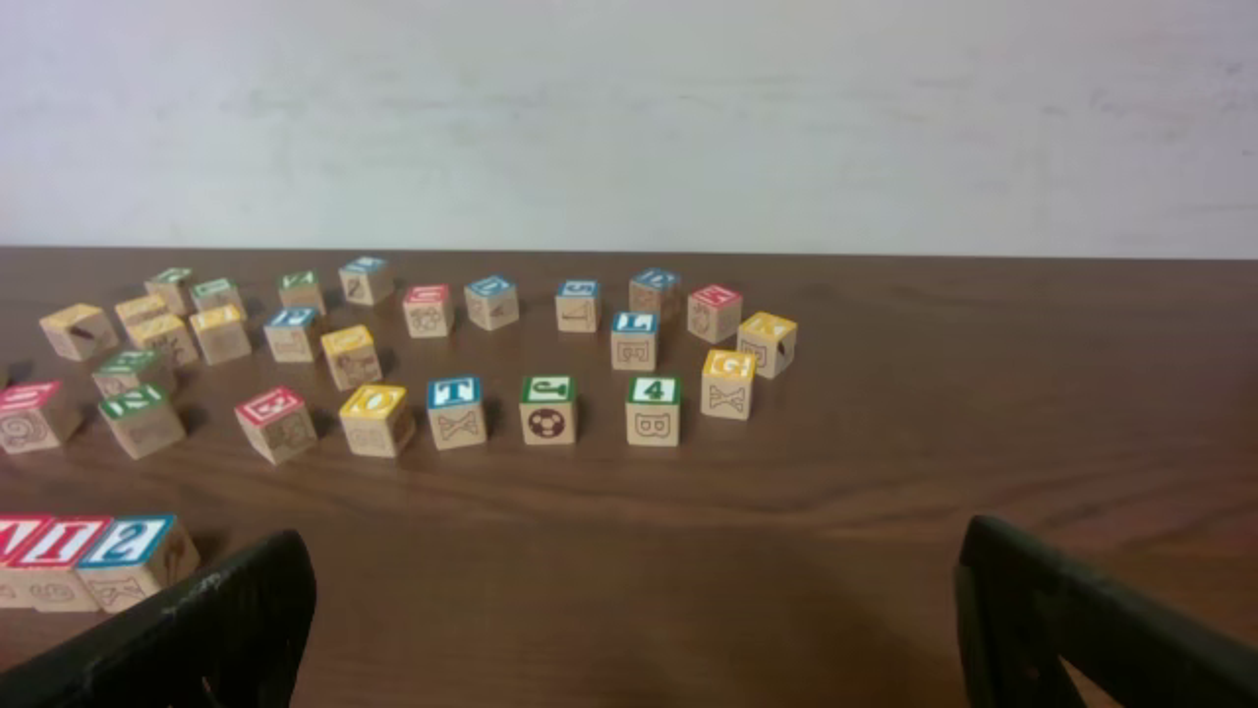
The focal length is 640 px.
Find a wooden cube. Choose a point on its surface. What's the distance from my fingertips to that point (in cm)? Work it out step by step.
Where the fingertips would meet: at (621, 585), depth ≈ 9.5 cm
Wooden cube: at (142, 419), depth ≈ 36.9 cm
Forward = object depth − fingertip depth = 36.9 − 9.5 = 27.4 cm
Right of the fingertips ≈ -28.0 cm
Down from the fingertips ≈ 0.5 cm
Distance = √(forward² + right² + down²) = √(27.4² + (-28.0)² + 0.5²) = 39.2 cm
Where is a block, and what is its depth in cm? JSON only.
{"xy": [142, 557], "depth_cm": 27.2}
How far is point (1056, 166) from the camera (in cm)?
54.5
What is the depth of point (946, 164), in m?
0.552
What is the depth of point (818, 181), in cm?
57.0
